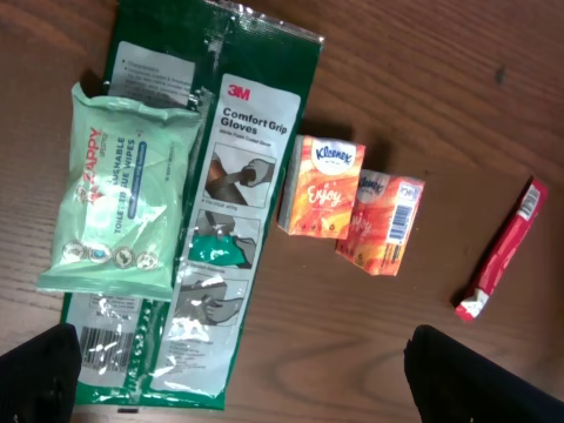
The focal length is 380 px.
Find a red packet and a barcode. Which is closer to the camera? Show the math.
Red packet: at (515, 229), depth ≈ 36.9 cm
Barcode: at (105, 344), depth ≈ 27.4 cm
Comparison: 27.4 < 36.9
Closer: barcode
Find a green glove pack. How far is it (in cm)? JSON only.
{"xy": [207, 58], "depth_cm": 25.4}
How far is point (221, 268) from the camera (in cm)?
28.2
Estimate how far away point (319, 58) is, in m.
0.287
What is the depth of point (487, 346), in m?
0.413
